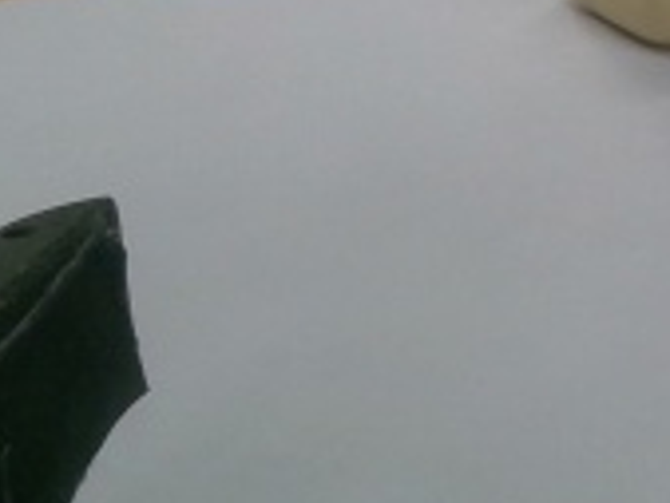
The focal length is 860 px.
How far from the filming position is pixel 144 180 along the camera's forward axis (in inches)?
11.94

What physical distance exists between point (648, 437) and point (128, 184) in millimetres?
187

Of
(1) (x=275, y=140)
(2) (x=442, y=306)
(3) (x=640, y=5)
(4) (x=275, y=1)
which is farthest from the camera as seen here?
(4) (x=275, y=1)

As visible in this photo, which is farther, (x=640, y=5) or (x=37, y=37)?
(x=37, y=37)

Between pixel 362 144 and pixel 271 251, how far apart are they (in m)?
0.07

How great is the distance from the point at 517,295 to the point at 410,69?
146 mm

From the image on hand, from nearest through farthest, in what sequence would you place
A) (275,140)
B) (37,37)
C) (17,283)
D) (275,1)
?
(17,283) → (275,140) → (37,37) → (275,1)

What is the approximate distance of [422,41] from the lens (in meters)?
0.38

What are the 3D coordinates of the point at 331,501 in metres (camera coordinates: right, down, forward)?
(0.000, 0.056, 0.203)

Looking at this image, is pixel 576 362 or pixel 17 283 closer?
pixel 17 283

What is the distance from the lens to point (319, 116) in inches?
13.15

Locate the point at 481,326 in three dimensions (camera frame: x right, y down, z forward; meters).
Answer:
(0.042, 0.021, 0.244)

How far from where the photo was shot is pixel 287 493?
20.5 centimetres

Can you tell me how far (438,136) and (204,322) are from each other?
12.3 centimetres

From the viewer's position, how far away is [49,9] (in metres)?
0.41

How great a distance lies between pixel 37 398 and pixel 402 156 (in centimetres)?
24.4

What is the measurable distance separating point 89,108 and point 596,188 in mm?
195

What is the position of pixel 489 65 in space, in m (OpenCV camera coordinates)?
(0.068, -0.081, 0.365)

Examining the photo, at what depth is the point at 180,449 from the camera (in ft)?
0.71

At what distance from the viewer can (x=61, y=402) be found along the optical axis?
0.268 feet

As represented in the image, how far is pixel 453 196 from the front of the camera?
29.2cm

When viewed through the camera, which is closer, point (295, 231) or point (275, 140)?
point (295, 231)

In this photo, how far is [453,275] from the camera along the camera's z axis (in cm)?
26.1
